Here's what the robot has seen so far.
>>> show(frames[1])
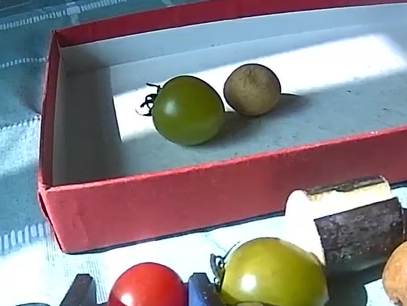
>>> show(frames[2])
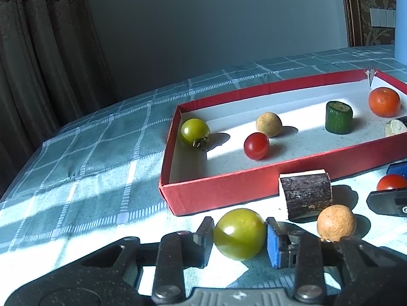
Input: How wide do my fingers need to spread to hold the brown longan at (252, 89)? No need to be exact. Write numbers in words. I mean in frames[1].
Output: Three centimetres
